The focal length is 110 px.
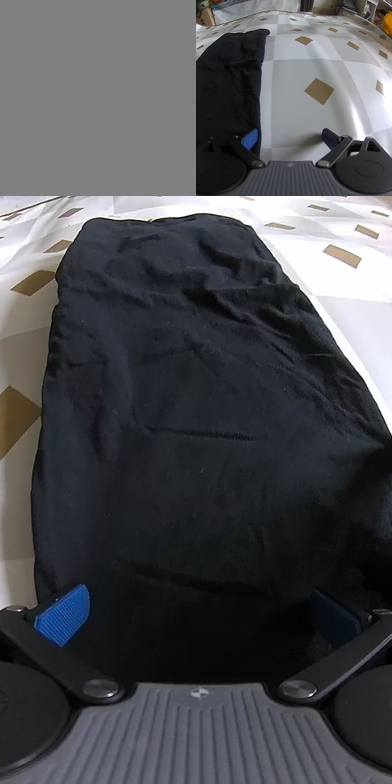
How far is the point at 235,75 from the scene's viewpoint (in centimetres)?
20.9

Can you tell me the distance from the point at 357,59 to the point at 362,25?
21.77 inches

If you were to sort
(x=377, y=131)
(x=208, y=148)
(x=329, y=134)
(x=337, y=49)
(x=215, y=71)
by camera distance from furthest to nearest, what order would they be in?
(x=337, y=49), (x=215, y=71), (x=377, y=131), (x=329, y=134), (x=208, y=148)

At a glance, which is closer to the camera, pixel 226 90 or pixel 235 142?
pixel 235 142

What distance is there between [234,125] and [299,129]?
10.0 cm

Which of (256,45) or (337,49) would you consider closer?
(256,45)

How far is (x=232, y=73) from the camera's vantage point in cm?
21.3

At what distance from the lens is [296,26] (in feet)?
1.570

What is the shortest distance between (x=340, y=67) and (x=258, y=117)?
20.7 cm

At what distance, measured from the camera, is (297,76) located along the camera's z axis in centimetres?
21.9

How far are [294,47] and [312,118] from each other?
19.8 centimetres

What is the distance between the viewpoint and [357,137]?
15.3 centimetres

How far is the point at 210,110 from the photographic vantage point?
0.540 feet

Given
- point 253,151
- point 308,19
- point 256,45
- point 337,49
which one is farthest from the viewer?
point 308,19

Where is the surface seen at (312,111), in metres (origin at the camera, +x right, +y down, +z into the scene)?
(0.030, 0.021, 0.178)

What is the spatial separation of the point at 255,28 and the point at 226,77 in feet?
1.239

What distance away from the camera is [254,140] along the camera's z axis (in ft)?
0.374

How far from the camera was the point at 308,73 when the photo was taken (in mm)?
225

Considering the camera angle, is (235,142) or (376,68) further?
(376,68)

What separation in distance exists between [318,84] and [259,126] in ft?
0.424

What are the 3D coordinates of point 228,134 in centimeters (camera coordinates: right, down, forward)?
(-10.0, 5.4, 14.3)

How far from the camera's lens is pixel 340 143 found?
0.078m

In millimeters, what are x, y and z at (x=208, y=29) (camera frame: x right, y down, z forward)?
(-659, -553, 561)
